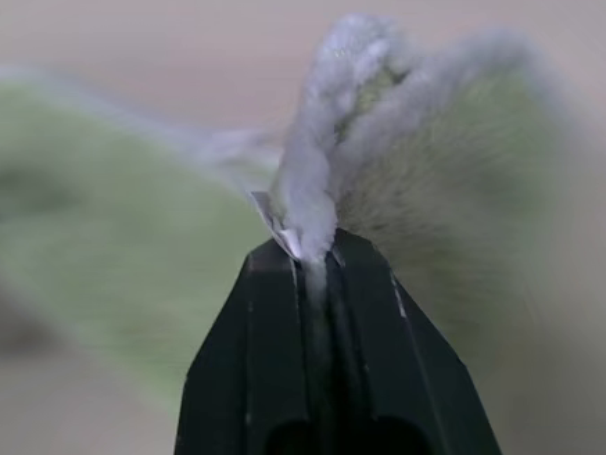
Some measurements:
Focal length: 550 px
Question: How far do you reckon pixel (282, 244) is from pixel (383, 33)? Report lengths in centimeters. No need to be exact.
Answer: 5 cm

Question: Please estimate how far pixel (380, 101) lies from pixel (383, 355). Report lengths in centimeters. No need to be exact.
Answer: 5 cm

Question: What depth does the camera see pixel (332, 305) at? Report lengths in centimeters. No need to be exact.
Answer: 7 cm

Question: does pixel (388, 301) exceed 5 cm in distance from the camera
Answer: Yes

